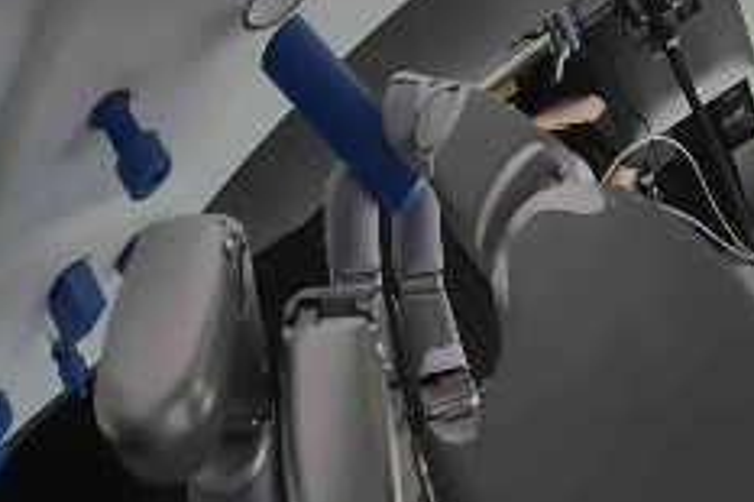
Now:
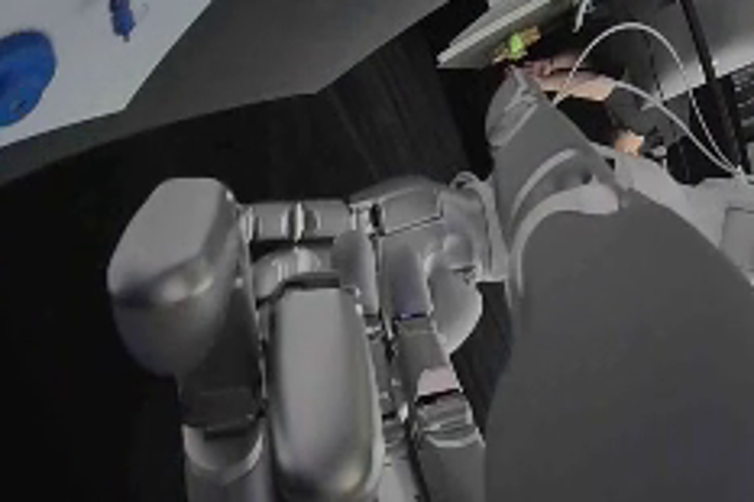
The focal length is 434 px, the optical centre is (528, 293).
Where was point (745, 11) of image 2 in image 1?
[723, 32]
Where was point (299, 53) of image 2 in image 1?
[278, 217]
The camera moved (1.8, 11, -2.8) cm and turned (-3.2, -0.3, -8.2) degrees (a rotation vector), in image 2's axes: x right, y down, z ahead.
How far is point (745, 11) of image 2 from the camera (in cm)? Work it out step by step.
Same point in image 1: (723, 32)
Lens distortion: too large to triangulate
Depth by eye ≈ 132.4 cm
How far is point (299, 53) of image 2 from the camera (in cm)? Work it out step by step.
Same point in image 1: (278, 217)
Lens distortion: too large to triangulate
Depth by eye ≈ 48.0 cm
